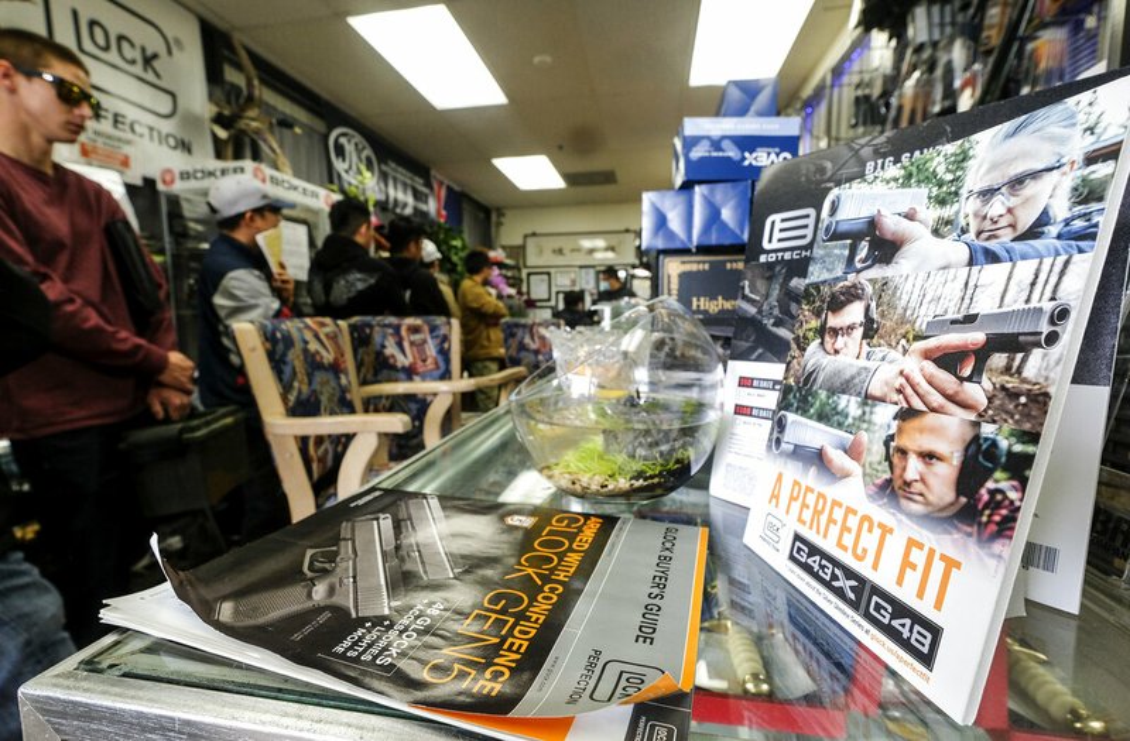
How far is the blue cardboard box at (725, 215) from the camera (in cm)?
94.2
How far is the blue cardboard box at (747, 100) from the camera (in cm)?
112.8
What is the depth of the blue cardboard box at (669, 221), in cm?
99.0
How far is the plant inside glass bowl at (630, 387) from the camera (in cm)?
61.8
